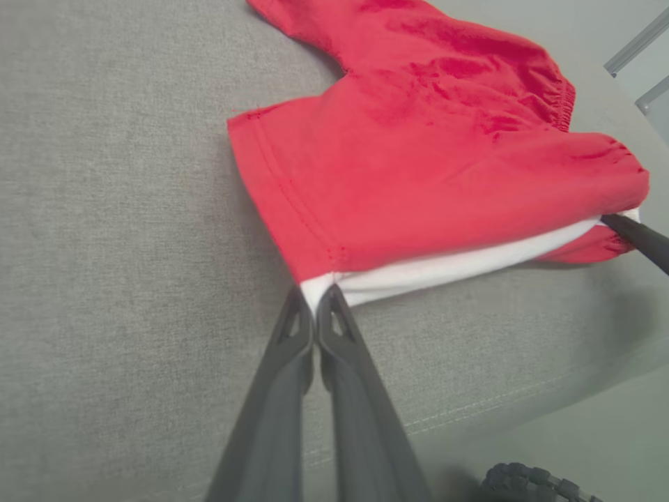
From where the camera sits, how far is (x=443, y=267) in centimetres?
18.5

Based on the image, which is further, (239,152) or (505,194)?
(505,194)

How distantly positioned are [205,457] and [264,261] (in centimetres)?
9.0

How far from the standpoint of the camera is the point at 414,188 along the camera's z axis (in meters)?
0.19

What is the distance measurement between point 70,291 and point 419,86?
0.818 feet

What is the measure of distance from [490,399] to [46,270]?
24.1 centimetres

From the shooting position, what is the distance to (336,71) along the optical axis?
0.821 feet

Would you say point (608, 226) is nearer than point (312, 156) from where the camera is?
No

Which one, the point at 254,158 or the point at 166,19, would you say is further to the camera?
the point at 166,19

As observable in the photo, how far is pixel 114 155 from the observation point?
0.17 metres

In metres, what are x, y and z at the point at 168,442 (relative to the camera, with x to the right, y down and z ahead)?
(-0.068, 0.078, 0.138)

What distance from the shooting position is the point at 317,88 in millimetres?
236

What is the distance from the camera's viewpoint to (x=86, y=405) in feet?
0.43

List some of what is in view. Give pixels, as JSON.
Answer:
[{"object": "dark ridged wheel", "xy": [533, 484]}]

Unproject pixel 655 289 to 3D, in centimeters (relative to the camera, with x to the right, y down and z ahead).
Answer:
(28.4, 3.4, 30.8)

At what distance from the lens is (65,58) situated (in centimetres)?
17.5

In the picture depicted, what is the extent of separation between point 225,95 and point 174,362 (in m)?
0.15

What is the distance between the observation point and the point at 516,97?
0.30 metres
